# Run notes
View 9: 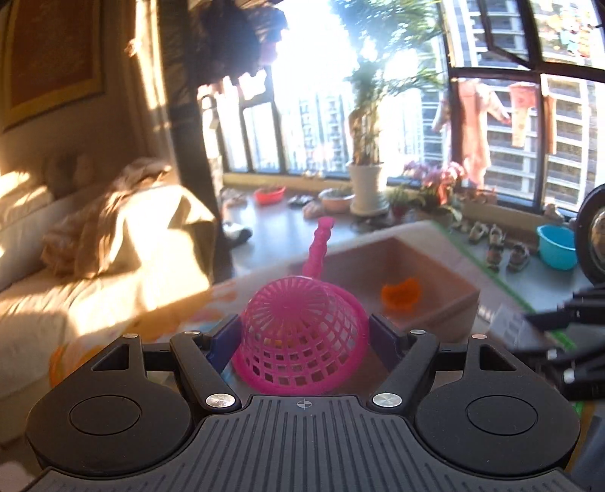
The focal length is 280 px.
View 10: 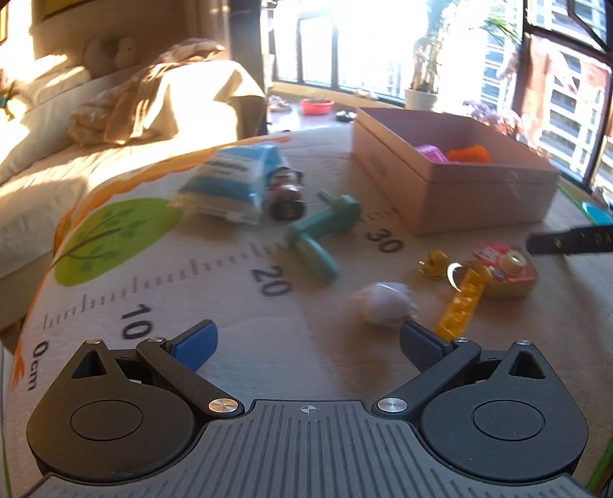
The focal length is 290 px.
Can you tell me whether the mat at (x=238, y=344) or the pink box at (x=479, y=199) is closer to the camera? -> The nearer one is the mat.
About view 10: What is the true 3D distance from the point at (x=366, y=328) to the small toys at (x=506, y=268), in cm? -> Roughly 11 centimetres in a straight line.
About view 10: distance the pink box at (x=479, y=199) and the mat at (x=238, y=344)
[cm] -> Somewhere around 23 centimetres.
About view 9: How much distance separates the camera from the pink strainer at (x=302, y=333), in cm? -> I'd say 13 centimetres.
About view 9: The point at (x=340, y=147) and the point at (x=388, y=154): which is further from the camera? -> The point at (x=340, y=147) is deeper.
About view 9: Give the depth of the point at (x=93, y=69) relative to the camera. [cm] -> 104 centimetres.
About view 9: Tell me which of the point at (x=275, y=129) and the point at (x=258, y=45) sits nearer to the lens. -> Pretty sure it's the point at (x=258, y=45).
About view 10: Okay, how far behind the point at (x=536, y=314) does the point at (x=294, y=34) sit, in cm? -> My estimate is 276 centimetres.
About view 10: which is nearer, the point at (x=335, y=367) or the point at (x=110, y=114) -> The point at (x=335, y=367), I think.
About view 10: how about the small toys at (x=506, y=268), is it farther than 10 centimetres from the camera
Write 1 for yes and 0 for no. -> 1
